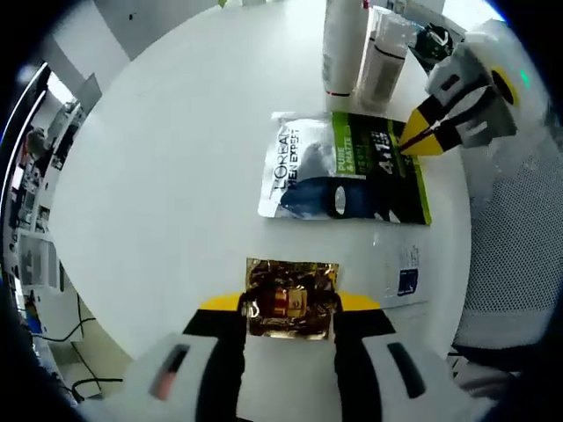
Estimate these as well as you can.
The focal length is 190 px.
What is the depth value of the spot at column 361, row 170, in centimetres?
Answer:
15.4
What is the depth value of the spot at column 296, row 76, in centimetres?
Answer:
20.5
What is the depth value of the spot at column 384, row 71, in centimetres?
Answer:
11.9
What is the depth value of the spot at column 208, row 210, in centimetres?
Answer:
16.3
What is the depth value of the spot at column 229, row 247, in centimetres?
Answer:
15.2
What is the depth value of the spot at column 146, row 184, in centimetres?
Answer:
18.3
